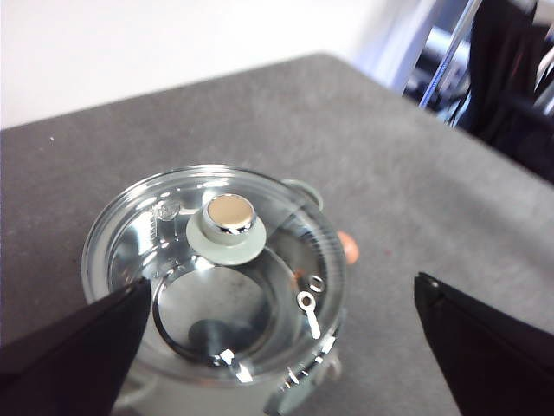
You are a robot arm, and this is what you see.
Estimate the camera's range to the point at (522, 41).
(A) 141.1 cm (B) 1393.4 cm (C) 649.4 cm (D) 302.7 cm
(A) 141.1 cm
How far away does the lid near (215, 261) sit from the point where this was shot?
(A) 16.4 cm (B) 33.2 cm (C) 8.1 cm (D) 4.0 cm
(B) 33.2 cm
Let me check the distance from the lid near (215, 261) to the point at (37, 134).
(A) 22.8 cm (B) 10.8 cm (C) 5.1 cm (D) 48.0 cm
(D) 48.0 cm
